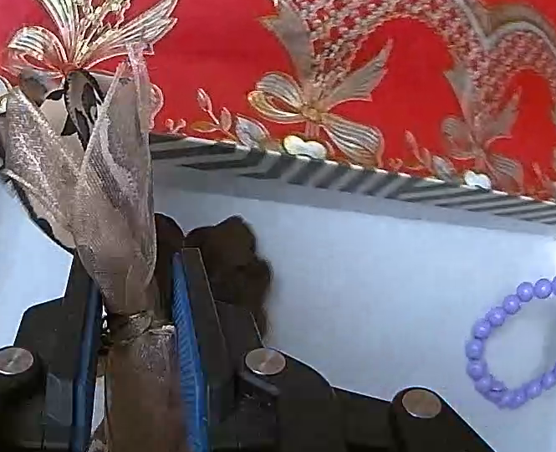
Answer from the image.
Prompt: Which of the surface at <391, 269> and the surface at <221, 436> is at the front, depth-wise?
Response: Looks like the surface at <221, 436>.

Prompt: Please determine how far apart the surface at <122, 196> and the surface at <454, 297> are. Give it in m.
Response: About 0.181 m, straight-line.

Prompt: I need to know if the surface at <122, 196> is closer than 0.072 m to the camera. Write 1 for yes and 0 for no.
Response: 0

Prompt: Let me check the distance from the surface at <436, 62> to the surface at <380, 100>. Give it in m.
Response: Somewhere around 0.043 m.

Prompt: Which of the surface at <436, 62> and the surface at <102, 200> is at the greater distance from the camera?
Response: The surface at <436, 62> sits farther back.

